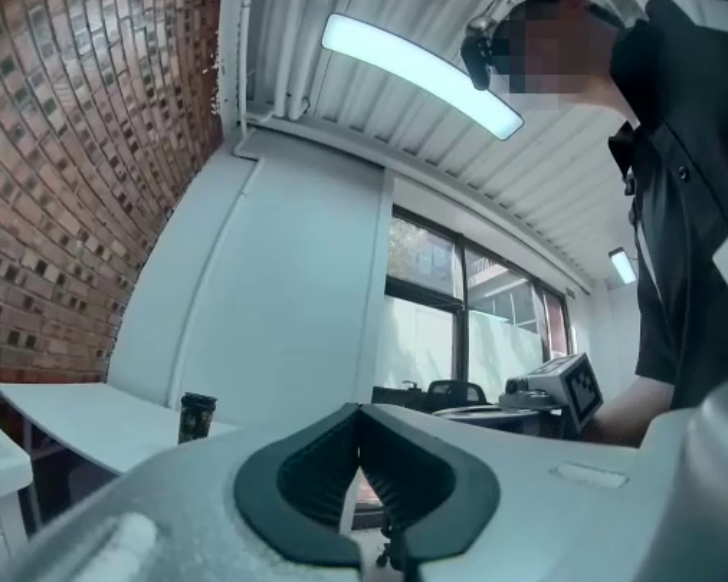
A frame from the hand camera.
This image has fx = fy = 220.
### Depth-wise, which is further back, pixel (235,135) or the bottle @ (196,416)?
Pixel (235,135)

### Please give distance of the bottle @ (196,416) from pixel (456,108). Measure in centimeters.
175.2 centimeters

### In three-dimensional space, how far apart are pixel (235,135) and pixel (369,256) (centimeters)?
140.8 centimeters

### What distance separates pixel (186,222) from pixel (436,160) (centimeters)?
202.9 centimeters

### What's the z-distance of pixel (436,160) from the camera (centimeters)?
179.8 centimeters

